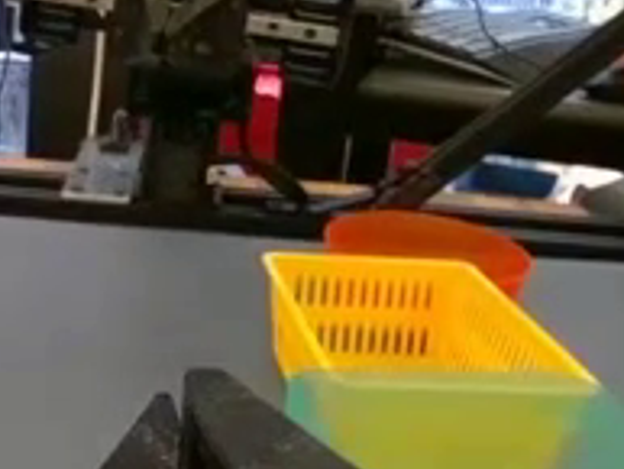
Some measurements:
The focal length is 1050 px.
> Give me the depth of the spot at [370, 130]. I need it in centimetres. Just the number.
112.1
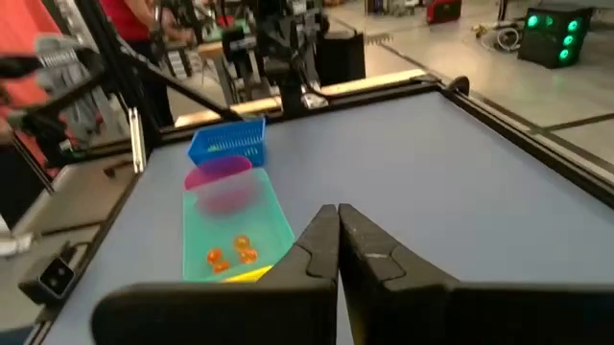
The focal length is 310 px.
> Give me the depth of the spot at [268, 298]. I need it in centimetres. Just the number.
3.5
